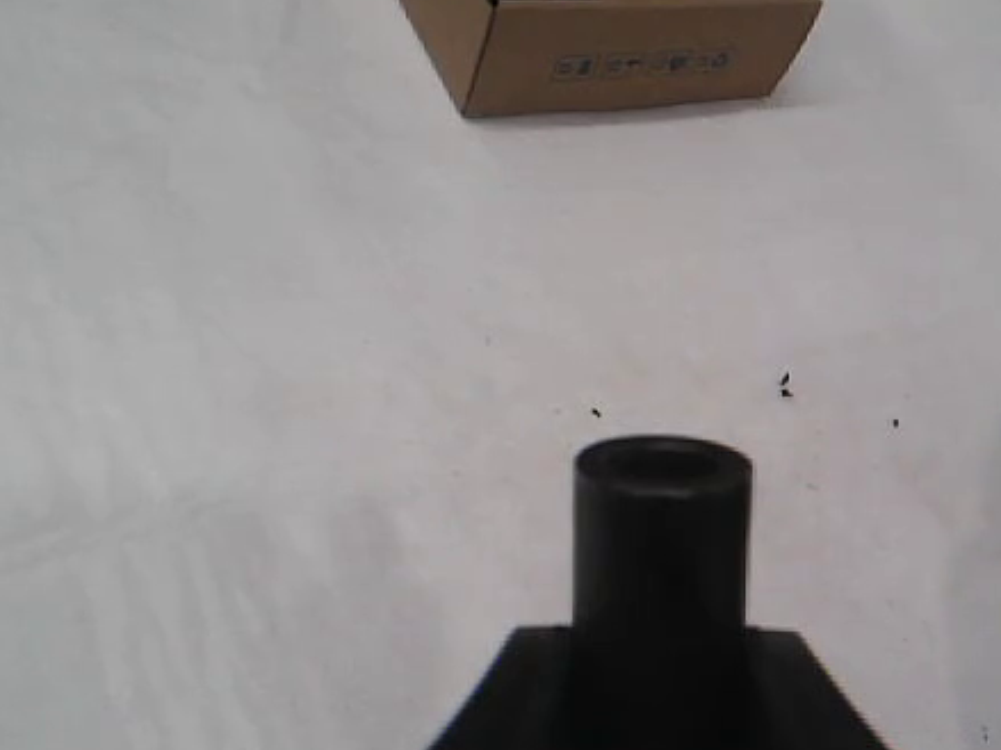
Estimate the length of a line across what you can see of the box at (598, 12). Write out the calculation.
True size ≈ 15.6 cm
Edge pixels: (409, 12), (817, 12)
Apparent size = 817 - 409 = 408 px
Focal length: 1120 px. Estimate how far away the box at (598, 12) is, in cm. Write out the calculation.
Depth = focal length · true size / apparent size = 1120 · 15.6 / 408 = 42.8 cm
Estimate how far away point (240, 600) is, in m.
0.280
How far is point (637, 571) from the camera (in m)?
0.106
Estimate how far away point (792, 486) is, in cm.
36.6
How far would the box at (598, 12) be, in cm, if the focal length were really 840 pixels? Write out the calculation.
Depth = focal length · true size / apparent size = 840 · 15.6 / 408 = 32.1 cm
